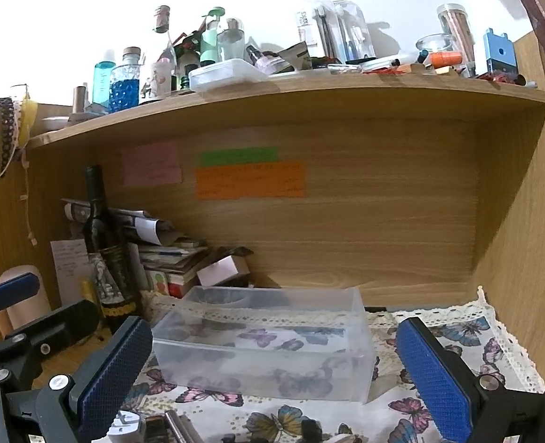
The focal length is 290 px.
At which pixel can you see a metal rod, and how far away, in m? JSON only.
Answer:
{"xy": [186, 442], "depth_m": 0.210}

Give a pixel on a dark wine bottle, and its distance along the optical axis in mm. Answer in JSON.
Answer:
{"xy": [109, 266], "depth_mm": 392}

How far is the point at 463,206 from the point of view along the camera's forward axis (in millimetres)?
433

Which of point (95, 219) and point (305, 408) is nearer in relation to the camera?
point (305, 408)

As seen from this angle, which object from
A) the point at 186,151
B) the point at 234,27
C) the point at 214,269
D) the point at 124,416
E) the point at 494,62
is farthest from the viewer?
the point at 186,151

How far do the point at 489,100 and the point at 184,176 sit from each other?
20.11 inches

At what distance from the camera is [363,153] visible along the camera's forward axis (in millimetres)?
459

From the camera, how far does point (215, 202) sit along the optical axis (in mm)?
534

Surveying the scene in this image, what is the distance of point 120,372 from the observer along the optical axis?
0.076 metres

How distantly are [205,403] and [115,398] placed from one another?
0.847ft

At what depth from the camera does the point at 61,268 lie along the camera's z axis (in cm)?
43.6

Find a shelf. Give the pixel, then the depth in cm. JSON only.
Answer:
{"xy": [281, 93], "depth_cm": 26.9}

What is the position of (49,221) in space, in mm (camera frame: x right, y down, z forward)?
(-415, -9, 425)

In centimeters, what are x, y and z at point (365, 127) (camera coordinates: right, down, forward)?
(15.3, -15.7, 44.9)

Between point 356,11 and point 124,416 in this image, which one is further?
point 356,11

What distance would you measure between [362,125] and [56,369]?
63.5cm

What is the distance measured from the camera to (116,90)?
0.339 m

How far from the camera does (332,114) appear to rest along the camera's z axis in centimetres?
40.5

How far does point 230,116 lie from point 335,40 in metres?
0.216

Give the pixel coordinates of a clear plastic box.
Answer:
[266, 346]

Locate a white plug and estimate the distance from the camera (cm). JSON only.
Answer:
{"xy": [125, 430], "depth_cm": 20.1}

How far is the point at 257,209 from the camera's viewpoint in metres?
0.520
